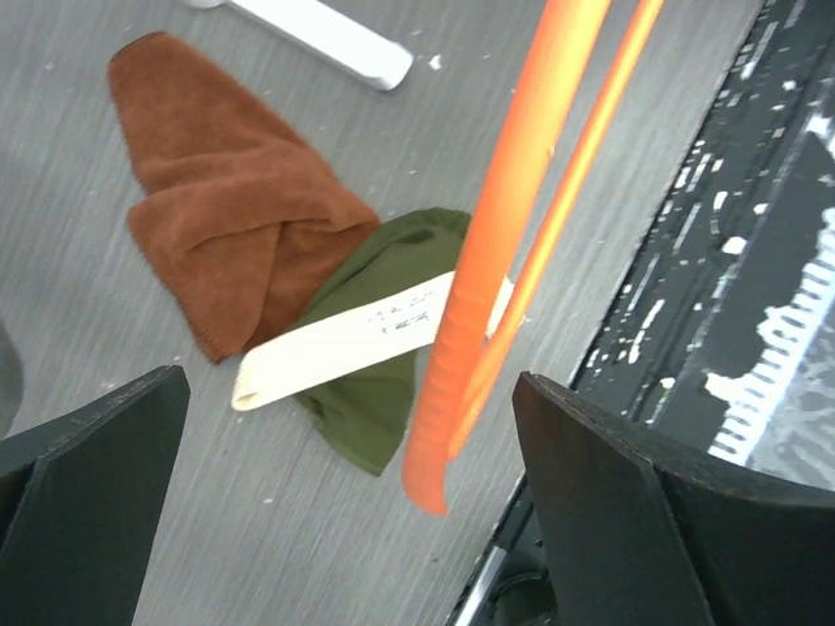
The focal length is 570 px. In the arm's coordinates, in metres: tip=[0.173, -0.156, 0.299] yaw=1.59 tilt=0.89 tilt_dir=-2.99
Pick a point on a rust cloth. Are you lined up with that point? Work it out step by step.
Rust cloth: pixel (251, 222)
Going straight down, the gripper lands at: (407, 344)
Offset right in the image ≈ -0.106 m
Offset up in the image ≈ 0.083 m
Image right, in the arm's axes = (cos(yaw), sin(yaw)) = (cos(1.59), sin(1.59)) = (-0.019, 1.000)
Image up, in the arm's axes = (-sin(yaw), cos(yaw)) = (-1.000, -0.019)
Move = offset right × image right + offset up × image up = -0.106 × (-0.019, 1.000) + 0.083 × (-1.000, -0.019) = (-0.081, -0.108) m
New position = tip + move = (0.173, -0.156) + (-0.081, -0.108) = (0.092, -0.264) m
Length of the move = √((-0.081)² + (-0.108)²) = 0.135 m
Lined up (within 0.02 m)? 0.135 ≥ 0.02, so no
